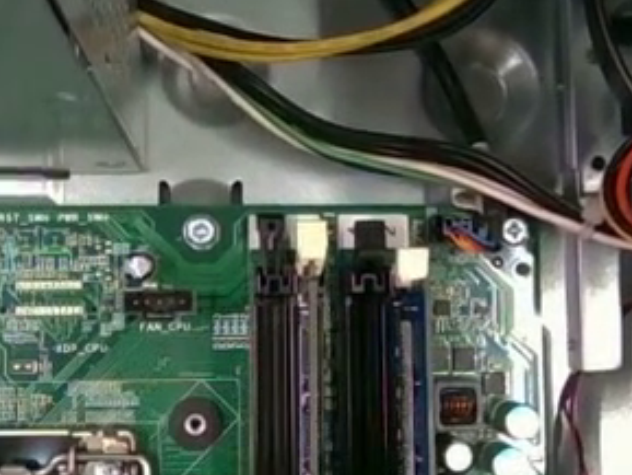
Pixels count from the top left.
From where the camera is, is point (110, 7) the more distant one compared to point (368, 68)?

No.

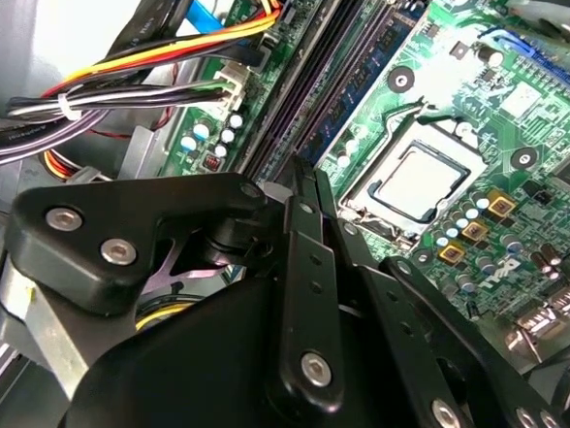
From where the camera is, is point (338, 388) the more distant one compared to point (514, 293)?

No.

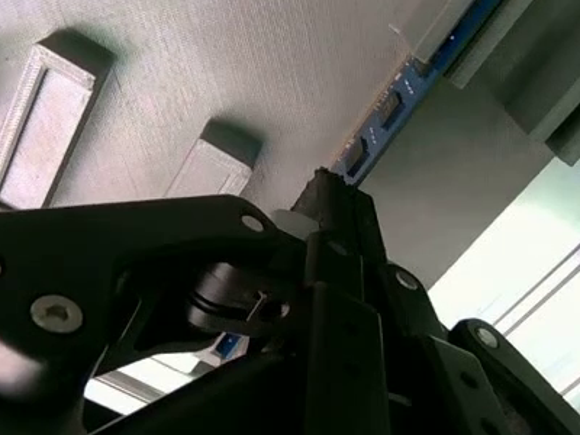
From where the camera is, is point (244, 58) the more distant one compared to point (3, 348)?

Yes.

